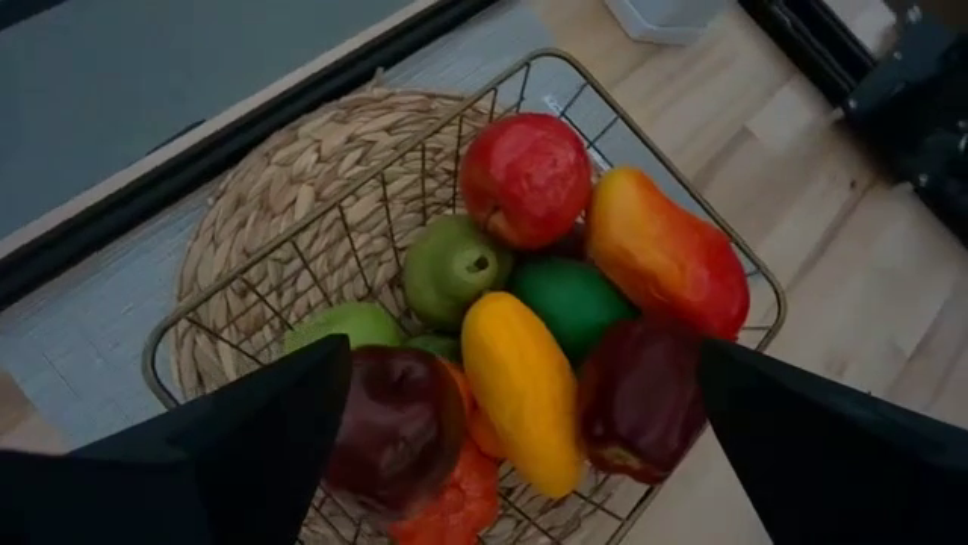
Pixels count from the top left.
Query: What's the remaining forward stroke to the red apple at (525, 167)? Say it as you would aloud.
Result: eighteen centimetres
Query: Compute the up-down displacement of the red apple at (525, 167) from the gripper's pointing axis in the tool frame. Say it as you would aloud.
Result: up two centimetres
